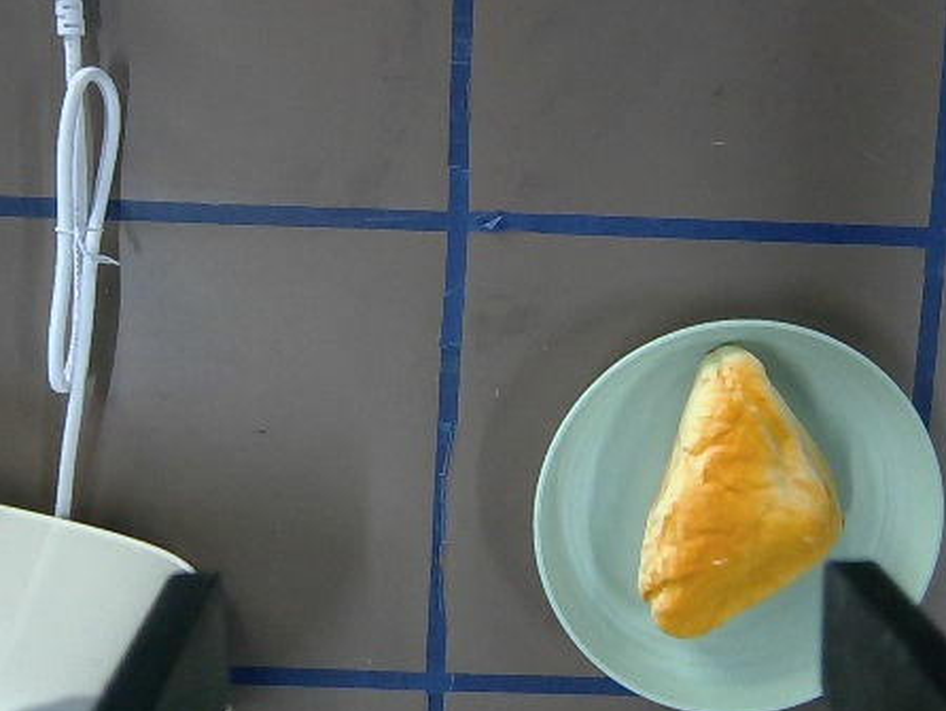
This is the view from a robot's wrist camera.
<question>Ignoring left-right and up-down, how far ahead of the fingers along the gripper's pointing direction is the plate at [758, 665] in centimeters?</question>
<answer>approximately 32.0 centimeters</answer>
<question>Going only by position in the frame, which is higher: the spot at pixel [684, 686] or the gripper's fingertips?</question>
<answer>the gripper's fingertips</answer>
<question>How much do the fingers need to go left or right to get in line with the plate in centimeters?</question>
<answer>right: 14.6 centimeters</answer>
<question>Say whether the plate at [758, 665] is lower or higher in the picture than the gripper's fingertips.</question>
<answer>lower</answer>
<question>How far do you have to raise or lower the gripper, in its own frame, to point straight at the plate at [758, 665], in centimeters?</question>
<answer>down: 19.2 centimeters</answer>
